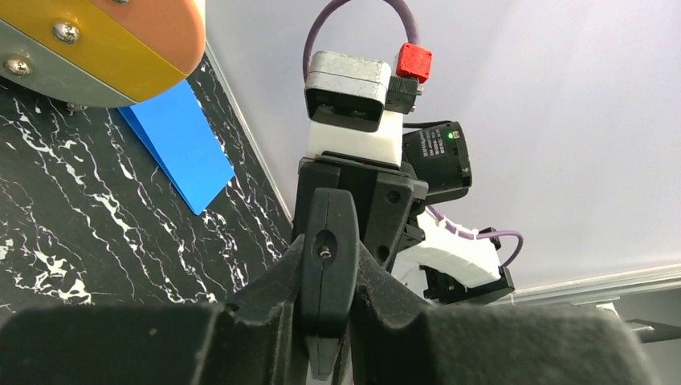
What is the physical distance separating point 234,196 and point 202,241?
0.14 metres

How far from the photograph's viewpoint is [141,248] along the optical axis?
0.48m

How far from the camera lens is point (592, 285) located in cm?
80.3

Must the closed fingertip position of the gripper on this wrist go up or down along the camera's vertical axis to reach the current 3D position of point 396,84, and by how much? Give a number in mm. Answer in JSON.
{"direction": "up", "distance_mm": 75}

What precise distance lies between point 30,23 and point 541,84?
0.78m

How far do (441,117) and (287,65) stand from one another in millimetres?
370

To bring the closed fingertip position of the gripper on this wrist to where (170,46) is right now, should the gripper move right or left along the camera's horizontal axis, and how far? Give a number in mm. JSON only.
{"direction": "left", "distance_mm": 171}

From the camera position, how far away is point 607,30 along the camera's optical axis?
616 mm

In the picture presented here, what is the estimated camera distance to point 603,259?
789mm

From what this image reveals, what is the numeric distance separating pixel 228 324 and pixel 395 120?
0.18 m

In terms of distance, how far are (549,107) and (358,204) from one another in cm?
66.8

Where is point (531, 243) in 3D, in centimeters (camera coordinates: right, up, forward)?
(46.6, -11.3, 81.6)

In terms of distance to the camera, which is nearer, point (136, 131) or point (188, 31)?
point (188, 31)

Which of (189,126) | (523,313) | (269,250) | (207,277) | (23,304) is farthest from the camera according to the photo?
(269,250)

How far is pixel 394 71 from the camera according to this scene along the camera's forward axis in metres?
0.19

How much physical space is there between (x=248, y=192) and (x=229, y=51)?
1.156 ft

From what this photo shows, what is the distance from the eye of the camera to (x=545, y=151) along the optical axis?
72.7cm

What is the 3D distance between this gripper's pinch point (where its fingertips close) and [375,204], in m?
0.05

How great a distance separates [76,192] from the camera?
0.42 meters

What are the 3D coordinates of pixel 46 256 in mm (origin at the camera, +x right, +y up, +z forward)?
(-315, -66, 375)

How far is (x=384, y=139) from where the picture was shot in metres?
0.21

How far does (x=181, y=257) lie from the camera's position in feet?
1.78

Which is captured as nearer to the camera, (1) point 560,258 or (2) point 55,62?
(2) point 55,62

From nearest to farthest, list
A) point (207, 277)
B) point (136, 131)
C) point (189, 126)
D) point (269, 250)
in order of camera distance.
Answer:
point (136, 131) → point (207, 277) → point (189, 126) → point (269, 250)

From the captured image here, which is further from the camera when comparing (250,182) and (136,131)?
(250,182)

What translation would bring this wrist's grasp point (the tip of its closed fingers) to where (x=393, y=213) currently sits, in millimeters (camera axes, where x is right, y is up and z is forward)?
(36, 8, 45)

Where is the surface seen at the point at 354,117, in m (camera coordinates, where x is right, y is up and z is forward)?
(0.011, 0.044, 0.197)
